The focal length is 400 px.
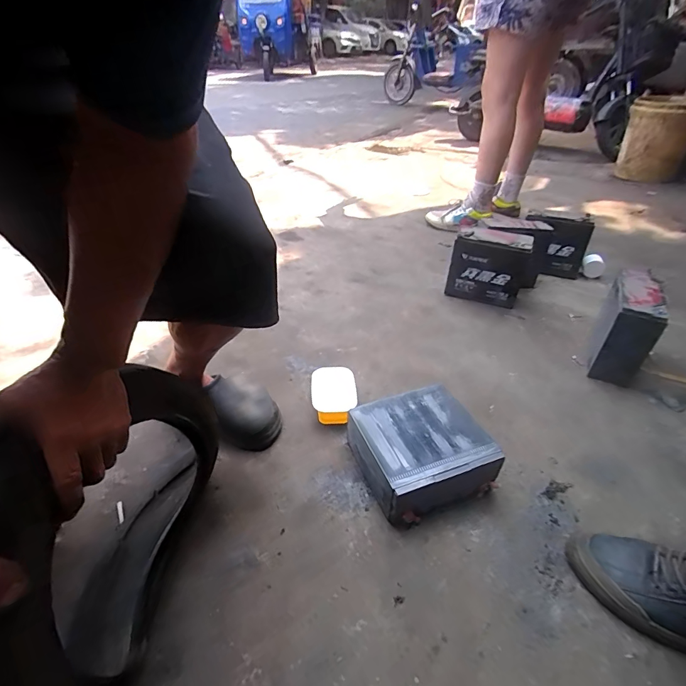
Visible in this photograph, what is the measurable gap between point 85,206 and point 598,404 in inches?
34.14

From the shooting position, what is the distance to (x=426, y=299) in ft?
3.665

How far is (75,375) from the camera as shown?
34.9 cm

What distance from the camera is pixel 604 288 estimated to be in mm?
1137

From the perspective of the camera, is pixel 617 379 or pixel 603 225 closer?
pixel 617 379

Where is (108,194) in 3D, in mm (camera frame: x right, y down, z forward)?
(-188, -119, 321)

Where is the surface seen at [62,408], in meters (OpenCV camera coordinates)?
(-0.239, 0.056, 0.342)

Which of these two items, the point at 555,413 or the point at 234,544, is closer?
the point at 234,544

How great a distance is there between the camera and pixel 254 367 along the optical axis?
2.951 ft

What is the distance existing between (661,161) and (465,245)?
5.793 ft

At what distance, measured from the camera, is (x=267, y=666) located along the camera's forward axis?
0.449 metres

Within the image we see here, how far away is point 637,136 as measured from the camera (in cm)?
199.4

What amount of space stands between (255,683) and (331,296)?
84.7cm

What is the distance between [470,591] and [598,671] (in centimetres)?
14.6

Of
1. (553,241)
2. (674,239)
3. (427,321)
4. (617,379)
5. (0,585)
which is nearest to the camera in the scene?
(0,585)

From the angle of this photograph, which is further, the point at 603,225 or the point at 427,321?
the point at 603,225

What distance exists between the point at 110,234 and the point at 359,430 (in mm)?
434

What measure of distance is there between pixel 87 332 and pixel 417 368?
0.661 metres

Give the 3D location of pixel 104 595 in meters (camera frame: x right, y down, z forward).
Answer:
(-0.298, 0.315, 0.501)

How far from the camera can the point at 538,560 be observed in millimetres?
544

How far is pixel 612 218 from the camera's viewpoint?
1.635m

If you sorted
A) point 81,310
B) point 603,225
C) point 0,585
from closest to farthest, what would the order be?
point 0,585, point 81,310, point 603,225

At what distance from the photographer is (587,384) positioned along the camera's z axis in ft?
2.734
